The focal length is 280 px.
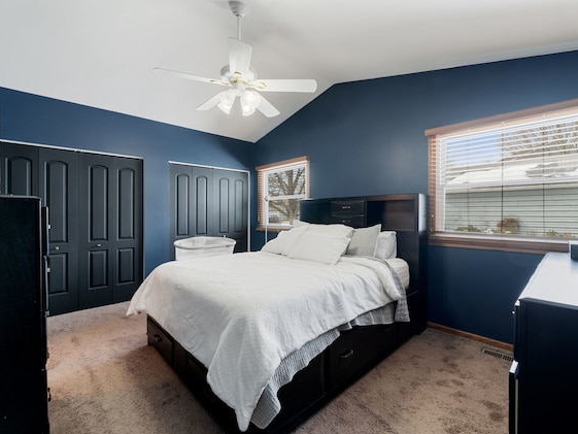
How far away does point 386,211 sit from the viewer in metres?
3.21

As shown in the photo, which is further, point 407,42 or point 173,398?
point 407,42

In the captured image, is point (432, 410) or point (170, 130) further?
point (170, 130)

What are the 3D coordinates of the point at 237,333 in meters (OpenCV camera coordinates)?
(-0.25, 0.57, 1.37)

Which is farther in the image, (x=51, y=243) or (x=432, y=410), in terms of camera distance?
(x=51, y=243)

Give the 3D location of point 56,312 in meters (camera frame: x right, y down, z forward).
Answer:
(-2.73, 1.12, 3.21)

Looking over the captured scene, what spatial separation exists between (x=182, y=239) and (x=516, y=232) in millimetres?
3970

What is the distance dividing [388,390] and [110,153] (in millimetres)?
3940

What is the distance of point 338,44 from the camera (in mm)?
2560

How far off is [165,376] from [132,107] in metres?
3.20

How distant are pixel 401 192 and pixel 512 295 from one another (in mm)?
1351

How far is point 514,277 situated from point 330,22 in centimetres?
263

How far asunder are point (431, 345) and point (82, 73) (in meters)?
4.39

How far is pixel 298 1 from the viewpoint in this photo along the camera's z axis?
1956mm

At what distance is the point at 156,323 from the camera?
2.33 meters

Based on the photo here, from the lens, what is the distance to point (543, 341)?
0.95 meters

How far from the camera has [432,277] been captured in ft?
9.86

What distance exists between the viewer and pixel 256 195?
511 centimetres

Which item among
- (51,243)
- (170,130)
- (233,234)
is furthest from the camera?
(233,234)

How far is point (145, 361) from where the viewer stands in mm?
2260

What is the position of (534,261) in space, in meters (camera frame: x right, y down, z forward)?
(2.04, 0.37, 2.44)

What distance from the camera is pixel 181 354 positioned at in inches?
76.3

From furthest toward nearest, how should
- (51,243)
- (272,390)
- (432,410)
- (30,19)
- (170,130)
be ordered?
(170,130) > (51,243) > (30,19) > (432,410) > (272,390)
